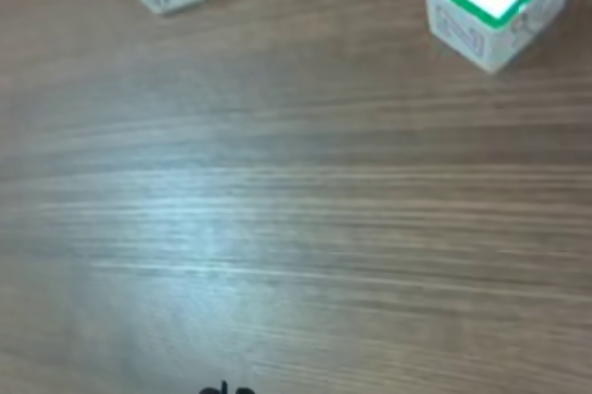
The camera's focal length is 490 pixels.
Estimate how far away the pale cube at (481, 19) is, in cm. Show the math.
True size: about 3.8 cm
Opposite edges: (430, 19), (552, 19)
Size in pixels = 552 - 430 = 122 px
Distance = focal length * true size / size in pixels = 490 * 3.8 / 122 = 15.3 cm
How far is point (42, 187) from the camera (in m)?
0.260
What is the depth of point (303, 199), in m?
0.193
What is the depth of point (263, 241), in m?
0.199
